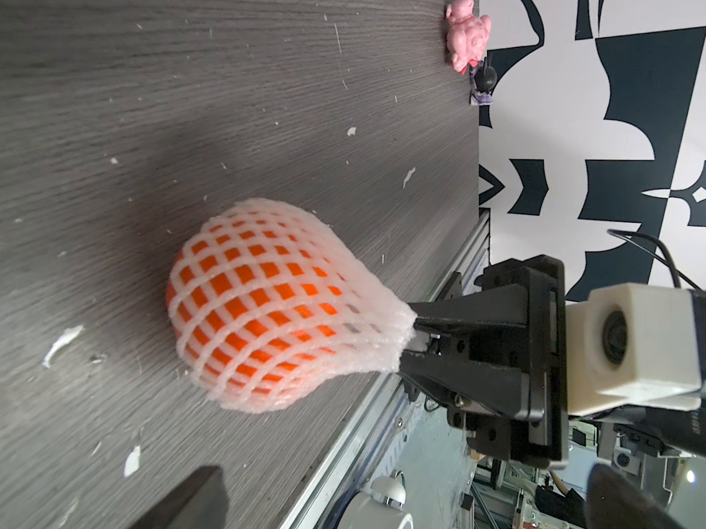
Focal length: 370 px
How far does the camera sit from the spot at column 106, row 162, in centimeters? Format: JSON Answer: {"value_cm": 15.3}
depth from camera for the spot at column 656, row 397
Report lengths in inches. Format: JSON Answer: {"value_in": 4.4}
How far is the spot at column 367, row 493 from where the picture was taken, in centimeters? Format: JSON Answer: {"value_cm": 34.6}
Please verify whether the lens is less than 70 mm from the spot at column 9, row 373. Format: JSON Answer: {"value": false}
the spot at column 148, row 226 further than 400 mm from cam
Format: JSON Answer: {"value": false}
